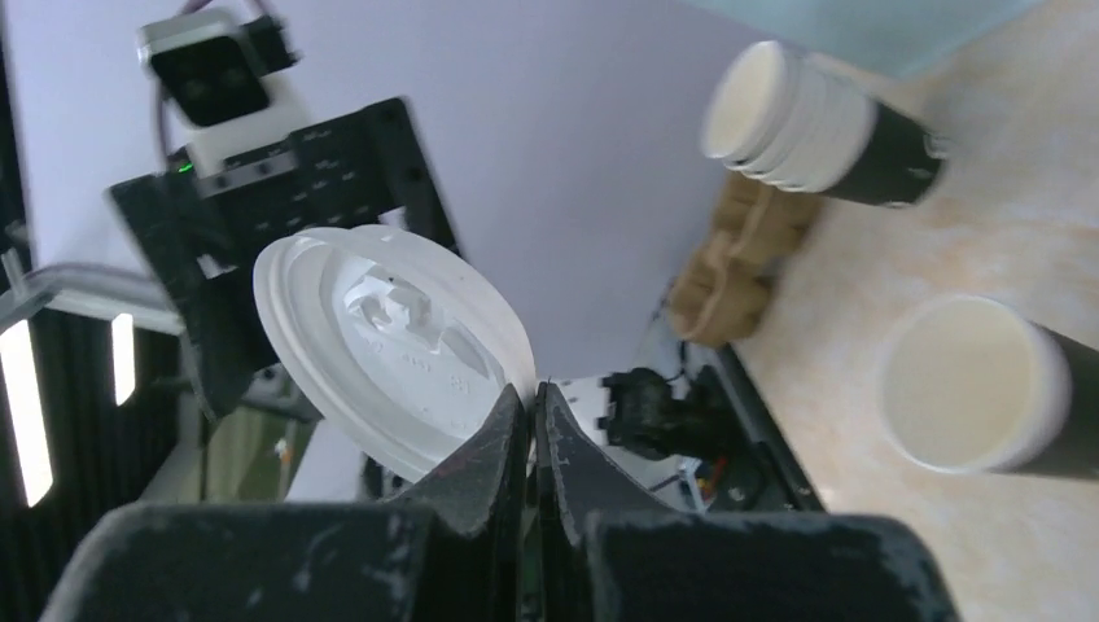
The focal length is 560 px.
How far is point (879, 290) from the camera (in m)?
0.48
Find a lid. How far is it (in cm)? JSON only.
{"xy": [437, 375], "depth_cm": 16.2}
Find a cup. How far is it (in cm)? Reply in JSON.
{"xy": [990, 381], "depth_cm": 26.4}
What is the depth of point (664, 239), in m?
0.85
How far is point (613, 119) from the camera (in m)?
0.75
